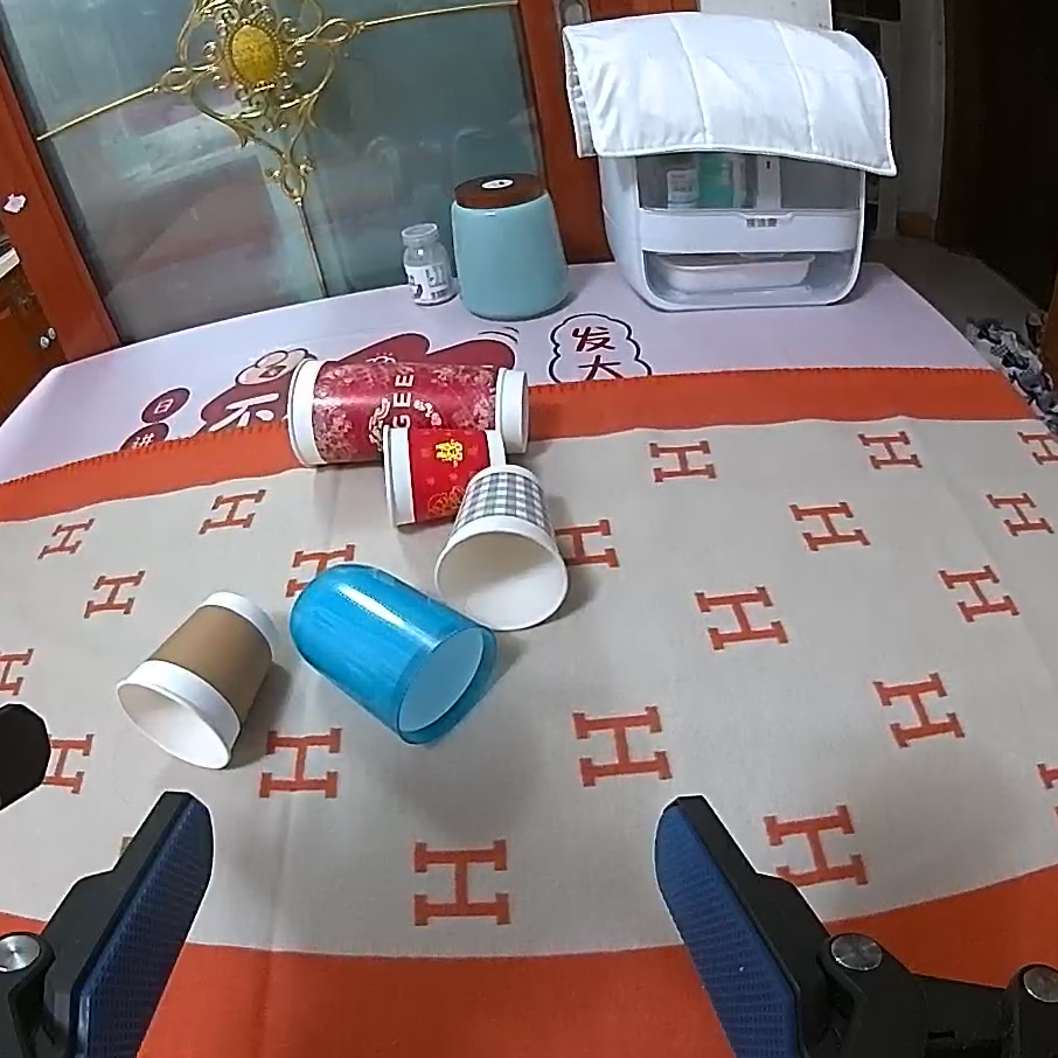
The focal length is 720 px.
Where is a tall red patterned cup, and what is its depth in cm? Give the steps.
Location: (340, 412)
Opposite edges: (289, 412), (527, 412)
Span in the image = 527 − 289 = 238 px
True span ≈ 17.8 cm
Depth = focal length × true span / span in the image = 720 × 17.8 / 238 = 53.8 cm
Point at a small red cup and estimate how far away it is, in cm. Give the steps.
Location: (431, 465)
Opposite edges: (444, 429), (444, 519)
Span in the image = 519 − 429 = 90 px
True span ≈ 6.1 cm
Depth = focal length × true span / span in the image = 720 × 6.1 / 90 = 48.8 cm
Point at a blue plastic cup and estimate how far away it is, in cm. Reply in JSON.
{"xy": [411, 660], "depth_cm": 35.7}
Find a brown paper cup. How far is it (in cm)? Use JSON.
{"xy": [190, 697], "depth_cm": 36.8}
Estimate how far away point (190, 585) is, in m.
0.52
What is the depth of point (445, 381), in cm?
50.4
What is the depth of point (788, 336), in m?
0.60
